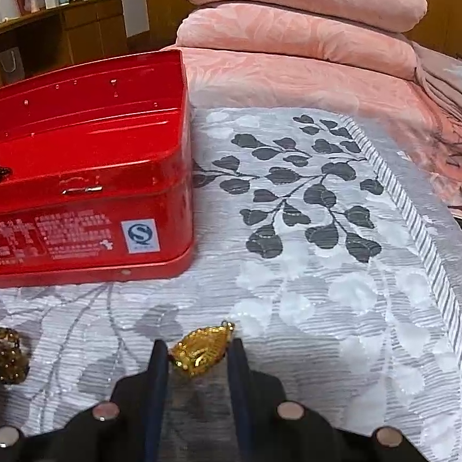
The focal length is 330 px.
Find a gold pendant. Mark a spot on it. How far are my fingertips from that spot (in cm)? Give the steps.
Where the fingertips would meet: at (201, 361), depth ≈ 12.9 cm
Gold pendant: at (199, 356), depth ≈ 12.4 cm
Ahead = object depth - fingertip depth = 12.4 - 12.9 = -0.5 cm
Right of the fingertips ≈ -0.1 cm
Down from the fingertips ≈ -0.4 cm
Total distance = √(ahead² + right² + down²) = √((-0.5)² + (-0.1)² + (-0.4)²) = 0.6 cm
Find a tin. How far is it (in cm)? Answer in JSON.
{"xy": [9, 240], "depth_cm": 14.3}
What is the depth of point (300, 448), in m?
0.062
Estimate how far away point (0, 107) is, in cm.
28.4
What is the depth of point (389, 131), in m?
0.520
